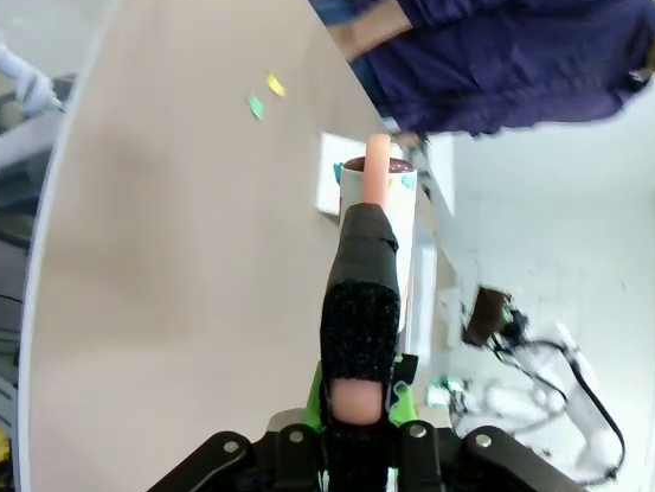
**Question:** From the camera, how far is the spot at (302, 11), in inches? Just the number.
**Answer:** 19.4

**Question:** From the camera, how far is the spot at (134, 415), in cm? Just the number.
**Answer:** 26.3

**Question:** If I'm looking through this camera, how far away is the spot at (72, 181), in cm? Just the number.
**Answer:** 22.4

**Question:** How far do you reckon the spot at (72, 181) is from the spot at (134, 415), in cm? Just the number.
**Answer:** 16.2

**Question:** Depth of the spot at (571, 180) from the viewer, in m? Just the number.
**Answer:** 3.508

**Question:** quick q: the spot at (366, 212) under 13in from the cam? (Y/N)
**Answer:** Y

